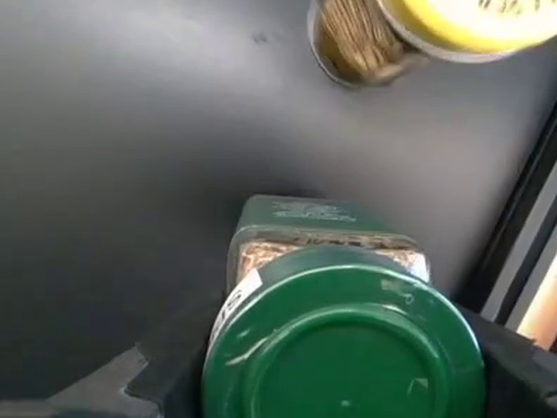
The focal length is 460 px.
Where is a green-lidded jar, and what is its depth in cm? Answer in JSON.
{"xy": [343, 384], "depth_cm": 6.9}
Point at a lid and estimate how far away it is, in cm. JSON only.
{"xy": [487, 14], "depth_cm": 8.8}
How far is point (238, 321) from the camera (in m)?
0.07
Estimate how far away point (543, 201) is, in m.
0.20
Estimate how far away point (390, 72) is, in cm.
15.3
